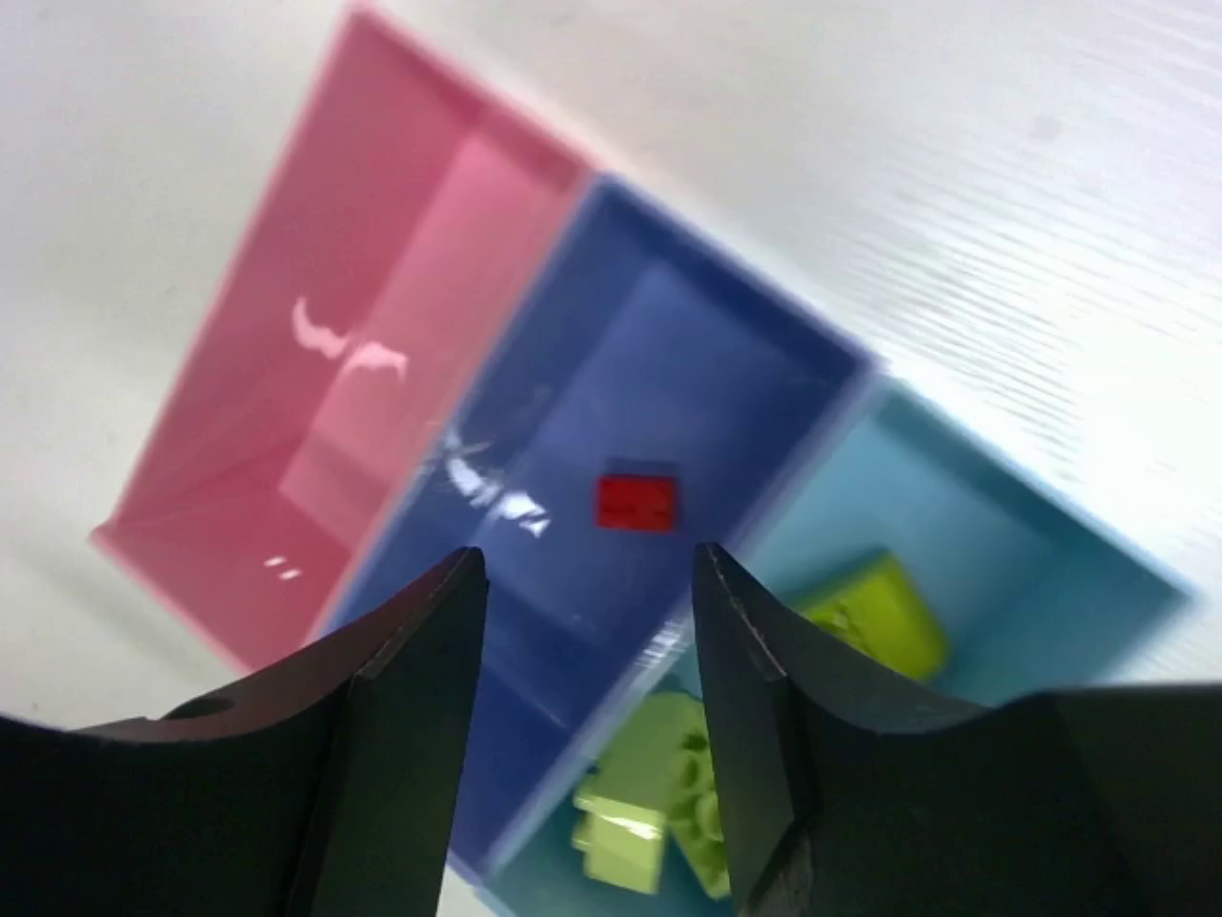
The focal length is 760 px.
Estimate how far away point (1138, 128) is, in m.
0.196
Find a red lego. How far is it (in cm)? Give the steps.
Position in the image: (634, 501)
Opposite edges: (598, 502), (676, 502)
Size in the image = 676 - 598 = 78 px
True size ≈ 2.5 cm
Depth = focal length × true size / size in the image = 760 × 2.5 / 78 = 24.4 cm
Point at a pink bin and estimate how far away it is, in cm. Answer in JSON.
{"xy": [417, 205], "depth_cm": 24.2}
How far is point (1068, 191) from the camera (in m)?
0.202
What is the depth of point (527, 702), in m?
0.257
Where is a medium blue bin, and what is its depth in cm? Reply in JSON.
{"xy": [646, 358], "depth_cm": 23.6}
